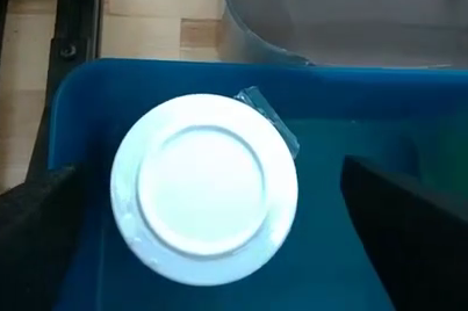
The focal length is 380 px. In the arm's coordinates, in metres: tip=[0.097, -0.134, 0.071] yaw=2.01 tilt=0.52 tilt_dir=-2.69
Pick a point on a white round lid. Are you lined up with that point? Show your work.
White round lid: pixel (204, 190)
Going straight down, the gripper lands at: (215, 171)
Offset right in the image ≈ -0.004 m
Offset up in the image ≈ -0.005 m
Image right, in the arm's axes = (cos(yaw), sin(yaw)) = (cos(2.01), sin(2.01)) = (-0.425, 0.905)
Image up, in the arm's axes = (-sin(yaw), cos(yaw)) = (-0.905, -0.425)
Move = offset right × image right + offset up × image up = -0.004 × (-0.425, 0.905) + (-0.005) × (-0.905, -0.425) = (0.006, -0.001) m
Target = tip + move = (0.097, -0.134) + (0.006, -0.001) = (0.103, -0.135) m
Length of the move = √(0.006² + (-0.001)²) = 0.006 m
Lined up (within 0.02 m)? 0.006 < 0.02, so yes
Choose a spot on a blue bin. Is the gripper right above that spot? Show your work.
Blue bin: pixel (450, 127)
Going straight down, the gripper lands at: (215, 171)
Offset right in the image ≈ 0.121 m
Offset up in the image ≈ 0.020 m
Image right, in the arm's axes = (cos(yaw), sin(yaw)) = (cos(2.01), sin(2.01)) = (-0.425, 0.905)
Image up, in the arm's axes = (-sin(yaw), cos(yaw)) = (-0.905, -0.425)
Move = offset right × image right + offset up × image up = 0.121 × (-0.425, 0.905) + 0.020 × (-0.905, -0.425) = (-0.070, 0.101) m
Target = tip + move = (0.097, -0.134) + (-0.070, 0.101) = (0.027, -0.033) m
Length of the move = √((-0.070)² + 0.101²) = 0.123 m
Lined up (within 0.02 m)? 0.123 ≥ 0.02, so no
